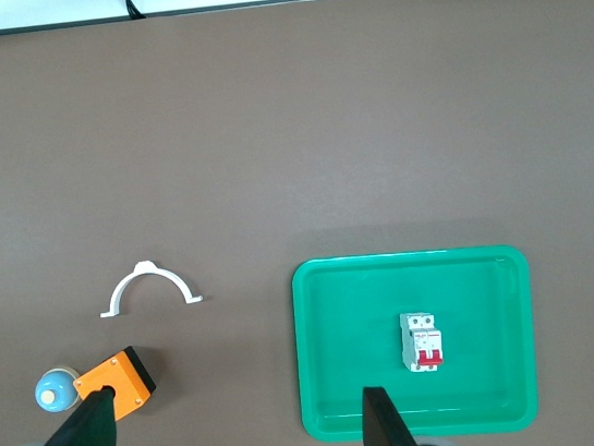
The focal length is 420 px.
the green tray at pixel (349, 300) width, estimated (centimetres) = 33.1
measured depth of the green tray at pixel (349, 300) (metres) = 0.623
